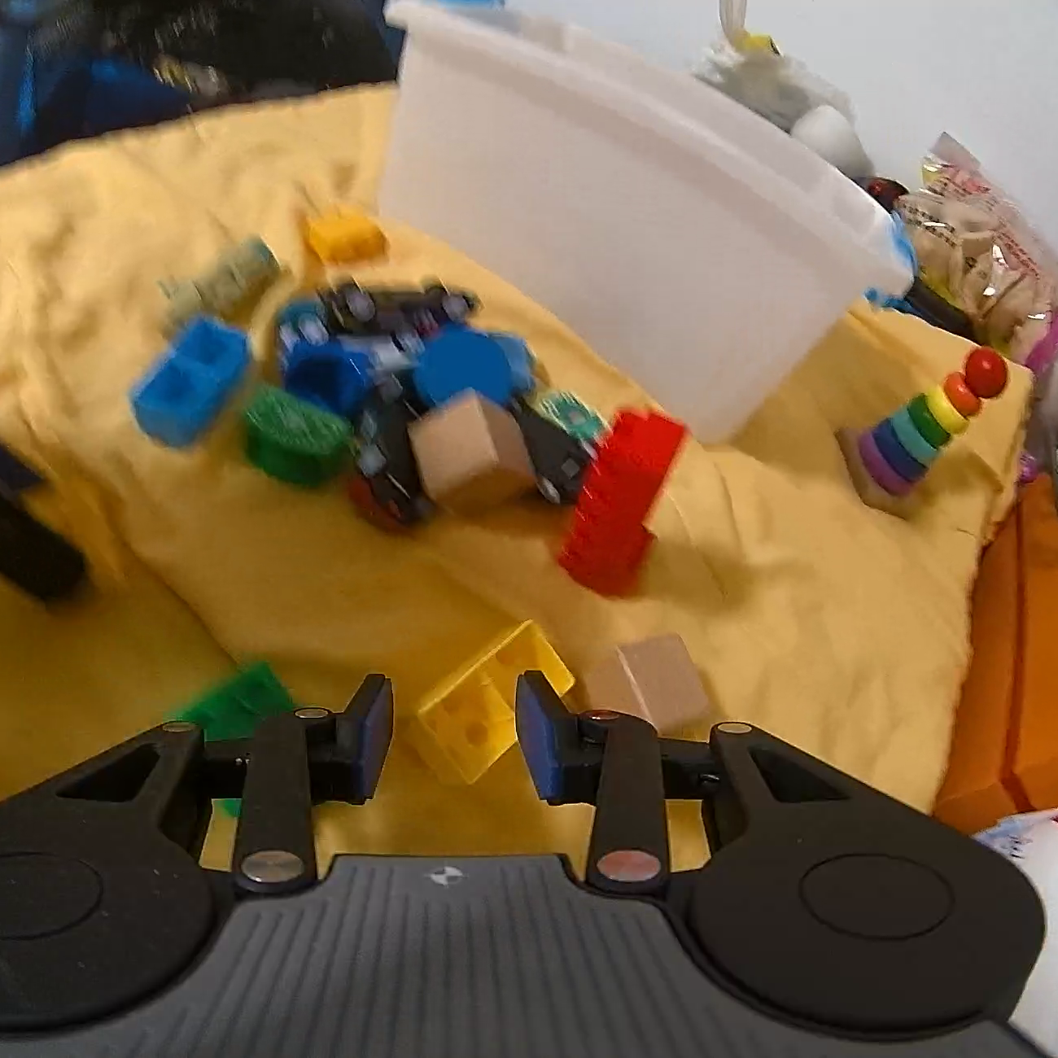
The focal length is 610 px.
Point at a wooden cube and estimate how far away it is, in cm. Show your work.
Position in the image: (473, 461)
Edge pixels: (452, 400), (488, 507)
Size in pixels = √((488 − 452)² + (507 − 400)²) = 113 px
Physical size ≈ 3.7 cm
Depth = focal length × physical size ÷ size in pixels = 610 × 3.7 ÷ 113 = 20.0 cm
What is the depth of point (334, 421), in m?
0.19
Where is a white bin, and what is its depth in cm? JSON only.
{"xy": [699, 247], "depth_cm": 20.3}
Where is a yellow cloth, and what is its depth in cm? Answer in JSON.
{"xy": [821, 615], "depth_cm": 22.7}
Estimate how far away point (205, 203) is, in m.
0.26
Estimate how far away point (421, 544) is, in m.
0.19
